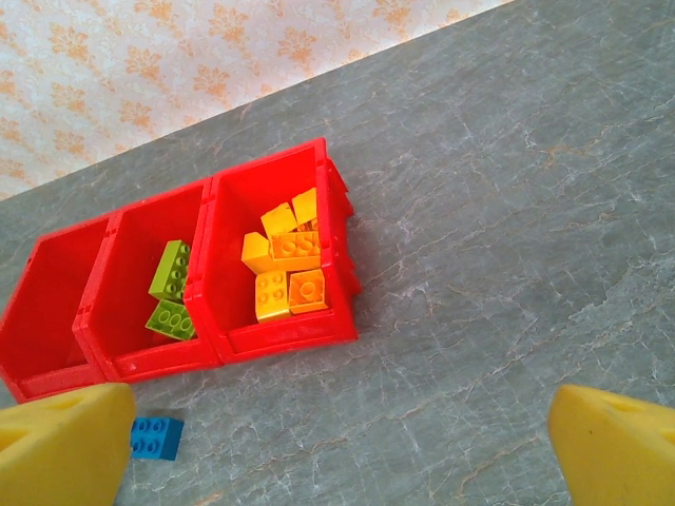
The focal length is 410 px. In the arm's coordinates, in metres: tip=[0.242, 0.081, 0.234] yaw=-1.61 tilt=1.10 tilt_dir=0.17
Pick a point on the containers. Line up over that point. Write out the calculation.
Containers: at (274, 335)
Where the gripper would land: (477, 486)
Offset right in the picture ≈ -0.133 m
Offset up in the picture ≈ 0.108 m
Picture right, in the arm's axes = (cos(yaw), sin(yaw)) = (cos(-1.61), sin(-1.61)) = (-0.039, -0.999)
Picture up, in the arm's axes = (-sin(yaw), cos(yaw)) = (0.999, -0.039)
Move = offset right · picture right + offset up · picture up = -0.133 · (-0.039, -0.999) + 0.108 · (0.999, -0.039) = (0.113, 0.129) m
New position = tip + move = (0.242, 0.081) + (0.113, 0.129) = (0.355, 0.210) m
Length of the move = √(0.113² + 0.129²) = 0.171 m
Lined up to begin with (within 0.02 m)? 0.171 ≥ 0.02, so no
